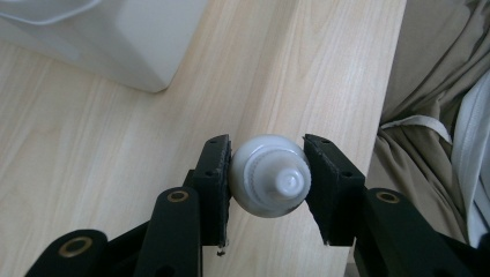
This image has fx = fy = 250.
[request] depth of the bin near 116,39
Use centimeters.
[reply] 11.0 cm
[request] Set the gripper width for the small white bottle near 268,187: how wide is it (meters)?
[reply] 0.028 m
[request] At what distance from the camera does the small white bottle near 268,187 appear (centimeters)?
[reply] 8.1 cm
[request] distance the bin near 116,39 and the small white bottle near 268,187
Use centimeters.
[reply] 9.3 cm
